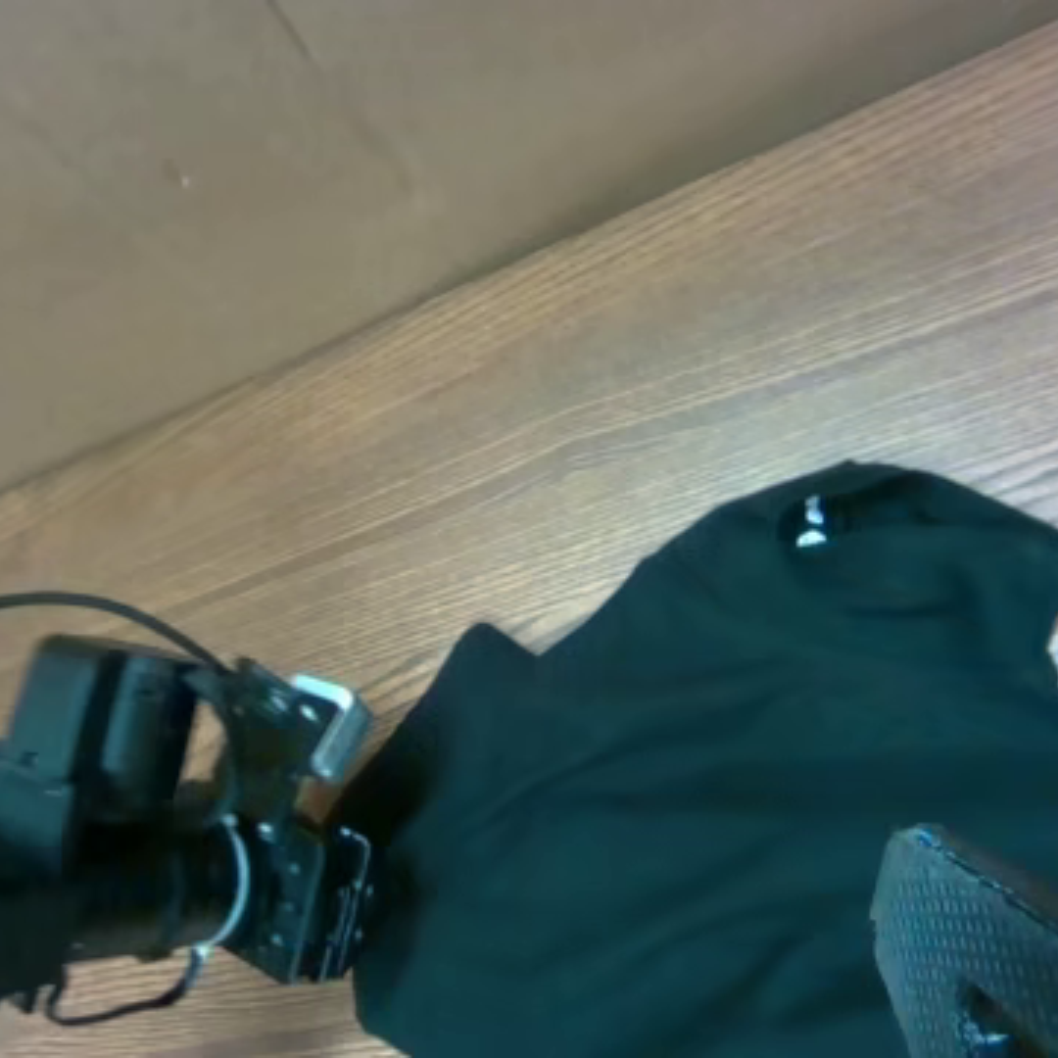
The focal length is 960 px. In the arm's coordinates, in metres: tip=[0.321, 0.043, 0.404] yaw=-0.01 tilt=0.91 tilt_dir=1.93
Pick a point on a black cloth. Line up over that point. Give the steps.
Black cloth: at (630, 797)
Spot straight below the gripper: (806, 917)
Offset right in the image ≈ -0.080 m
Offset up in the image ≈ 0.057 m
Image right, in the arm's axes = (cos(yaw), sin(yaw)) = (cos(-0.01), sin(-0.01)) = (1.000, -0.010)
Image up, in the arm's axes = (-sin(yaw), cos(yaw)) = (0.010, 1.000)
Move = offset right · image right + offset up · image up = -0.080 · (1.000, -0.010) + 0.057 · (0.010, 1.000) = (-0.079, 0.058) m
Target = tip + move = (0.321, 0.043) + (-0.079, 0.058) = (0.242, 0.101) m
Distance to move = √((-0.079)² + 0.058²) = 0.098 m
Lined up to begin with (within 0.02 m)? 0.098 ≥ 0.02, so no
